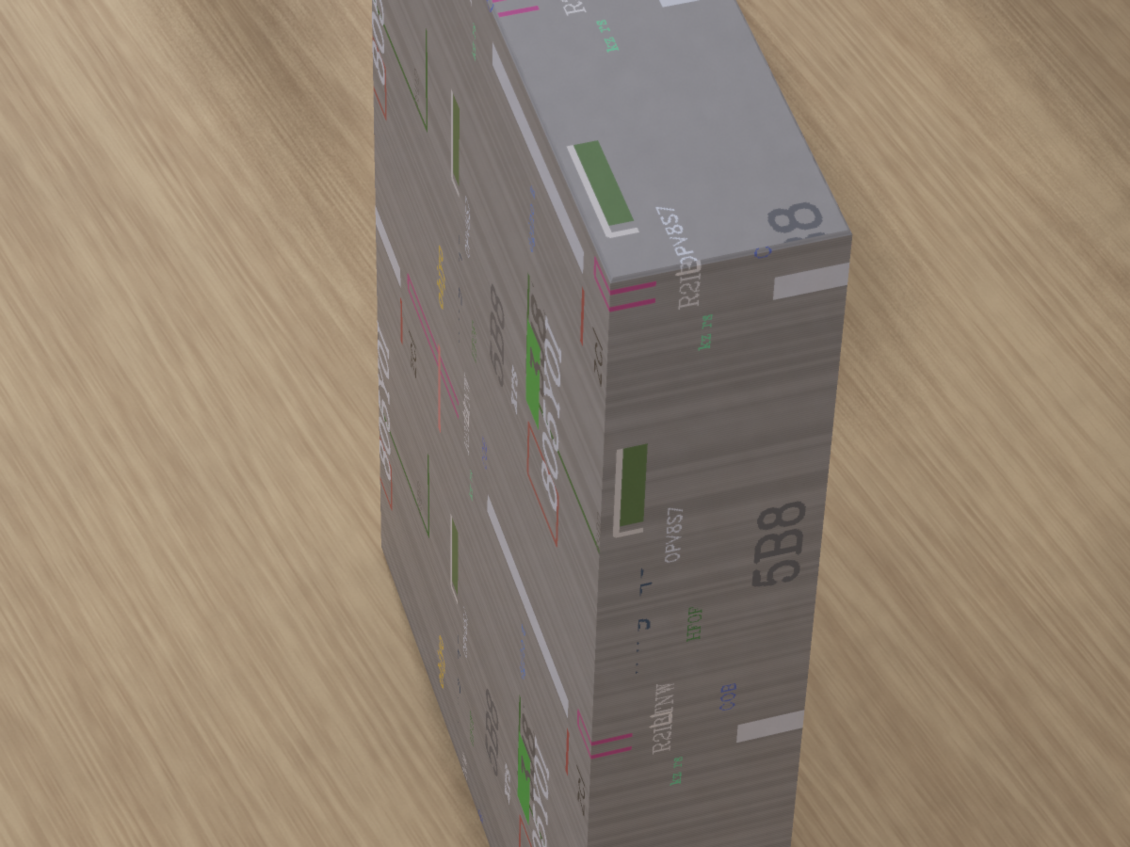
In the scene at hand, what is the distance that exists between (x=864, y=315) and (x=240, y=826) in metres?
0.274

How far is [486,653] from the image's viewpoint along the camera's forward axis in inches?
43.17

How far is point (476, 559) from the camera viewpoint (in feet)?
3.556

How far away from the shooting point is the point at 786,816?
3.396 ft

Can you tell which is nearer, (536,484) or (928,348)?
(536,484)

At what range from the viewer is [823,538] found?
1231 mm

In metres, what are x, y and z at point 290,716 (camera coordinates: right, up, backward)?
(-0.078, -0.084, -1.181)

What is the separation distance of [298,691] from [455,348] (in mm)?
172

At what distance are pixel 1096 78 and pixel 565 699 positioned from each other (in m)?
0.442

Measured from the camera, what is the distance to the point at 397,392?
114.6 centimetres

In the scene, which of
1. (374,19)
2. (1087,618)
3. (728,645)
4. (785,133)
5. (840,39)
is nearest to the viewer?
(785,133)

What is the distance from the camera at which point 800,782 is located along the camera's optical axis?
1.169 meters

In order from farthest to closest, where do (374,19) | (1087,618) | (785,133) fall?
(1087,618)
(374,19)
(785,133)

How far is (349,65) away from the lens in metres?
1.368

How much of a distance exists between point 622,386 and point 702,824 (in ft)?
0.552

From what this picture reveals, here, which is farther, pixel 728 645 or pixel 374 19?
pixel 374 19

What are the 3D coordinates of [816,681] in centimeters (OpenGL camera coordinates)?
(7.3, -7.4, -119.4)

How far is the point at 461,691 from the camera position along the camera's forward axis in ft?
3.751

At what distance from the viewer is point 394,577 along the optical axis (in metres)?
1.213

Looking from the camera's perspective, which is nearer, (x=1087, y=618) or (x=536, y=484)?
(x=536, y=484)

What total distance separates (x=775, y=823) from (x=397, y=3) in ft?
0.740

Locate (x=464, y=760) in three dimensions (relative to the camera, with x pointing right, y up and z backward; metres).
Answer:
(-0.028, -0.095, -1.161)

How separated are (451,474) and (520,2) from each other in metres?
0.194
